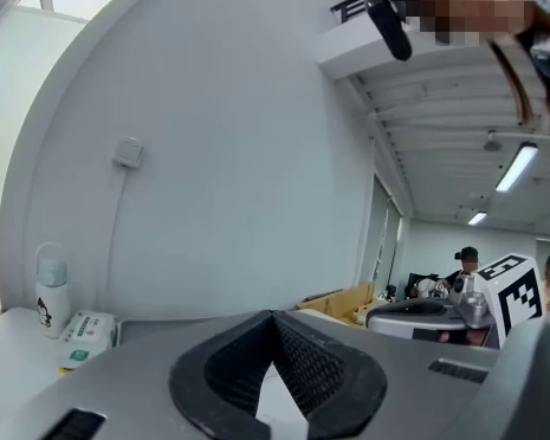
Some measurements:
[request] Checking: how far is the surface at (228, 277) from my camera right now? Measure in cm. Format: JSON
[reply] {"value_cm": 73.9}
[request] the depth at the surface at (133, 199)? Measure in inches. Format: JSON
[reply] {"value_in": 18.7}
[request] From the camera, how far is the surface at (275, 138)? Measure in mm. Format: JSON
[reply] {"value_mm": 866}
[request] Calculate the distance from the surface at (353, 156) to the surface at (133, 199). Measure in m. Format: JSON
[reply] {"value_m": 1.661}
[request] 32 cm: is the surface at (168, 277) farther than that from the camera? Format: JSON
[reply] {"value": true}
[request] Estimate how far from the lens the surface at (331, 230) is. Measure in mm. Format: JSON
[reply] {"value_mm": 1325}
